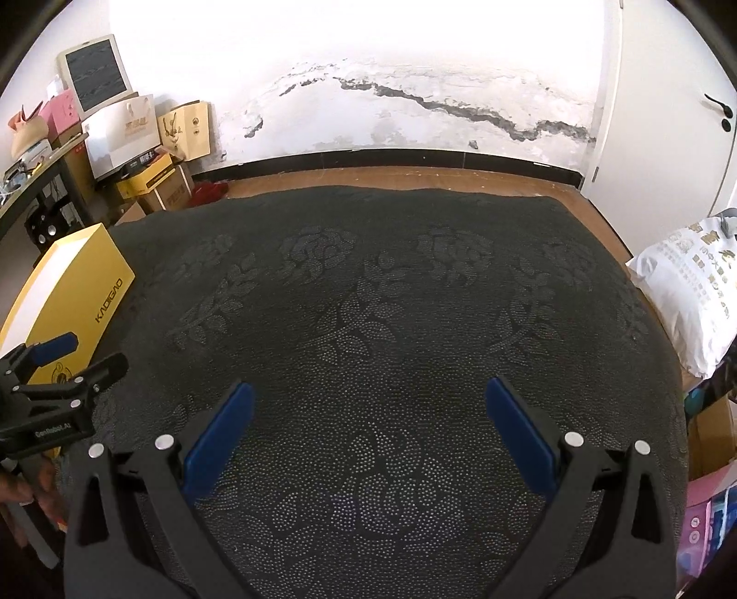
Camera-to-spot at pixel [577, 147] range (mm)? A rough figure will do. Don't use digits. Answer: One thousand one hundred seventy-three millimetres
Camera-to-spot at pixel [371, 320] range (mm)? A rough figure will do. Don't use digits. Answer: Two hundred fifty-six millimetres
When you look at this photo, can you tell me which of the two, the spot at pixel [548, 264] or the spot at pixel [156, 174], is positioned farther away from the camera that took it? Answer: The spot at pixel [156, 174]
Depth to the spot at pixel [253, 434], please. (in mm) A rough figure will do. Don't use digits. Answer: One hundred ninety millimetres
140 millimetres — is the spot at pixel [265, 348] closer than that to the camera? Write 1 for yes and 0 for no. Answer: 0
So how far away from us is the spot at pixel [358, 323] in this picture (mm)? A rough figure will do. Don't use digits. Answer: Two hundred fifty-five millimetres
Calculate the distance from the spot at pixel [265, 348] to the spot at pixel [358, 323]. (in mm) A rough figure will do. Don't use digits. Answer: Eighty-eight millimetres
